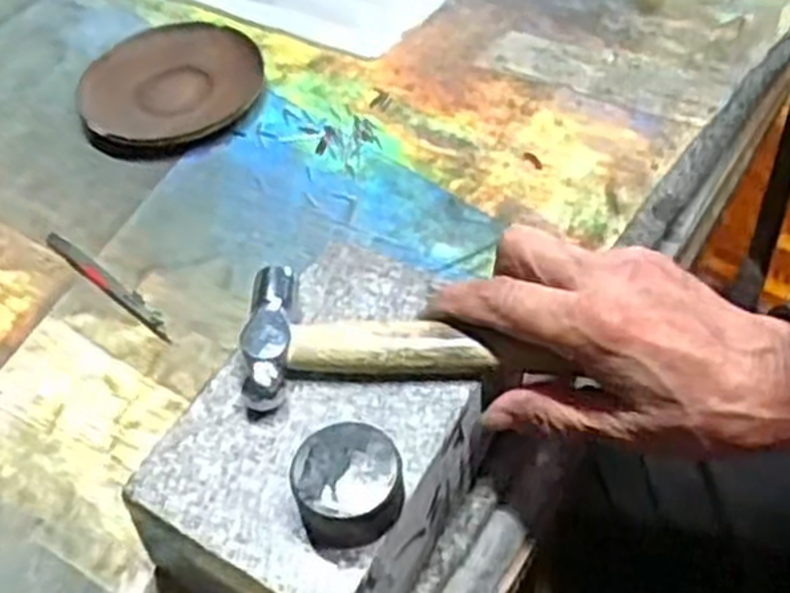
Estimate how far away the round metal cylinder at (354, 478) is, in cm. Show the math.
Endpoints: (345, 421), (345, 550)
Physical size: about 4.5 cm
Size in the image = 550 - 421 = 129 px
Focal length: about 970 px
Distance = focal length * physical size / size in the image = 970 * 4.5 / 129 = 33.8 cm
